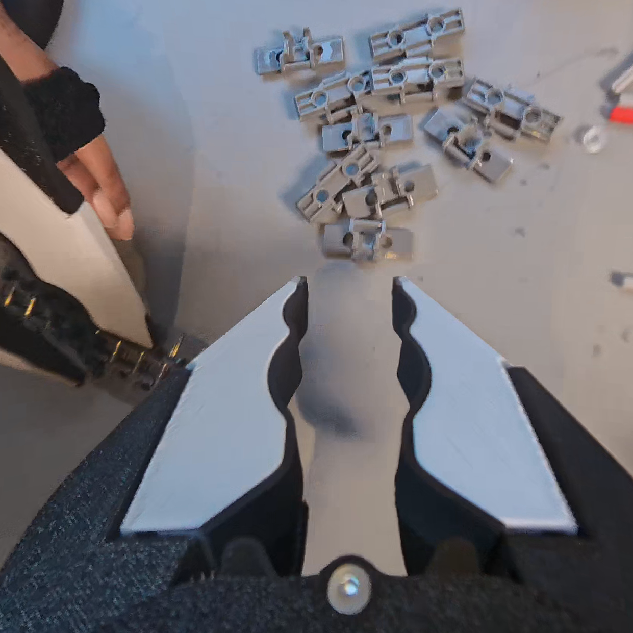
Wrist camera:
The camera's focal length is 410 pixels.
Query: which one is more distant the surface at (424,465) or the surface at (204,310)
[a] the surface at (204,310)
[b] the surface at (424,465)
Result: a
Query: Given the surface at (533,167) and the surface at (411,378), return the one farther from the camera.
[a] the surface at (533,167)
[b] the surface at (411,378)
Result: a
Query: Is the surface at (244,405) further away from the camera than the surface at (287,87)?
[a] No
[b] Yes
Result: a
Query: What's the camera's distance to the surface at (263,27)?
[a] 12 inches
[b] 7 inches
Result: b
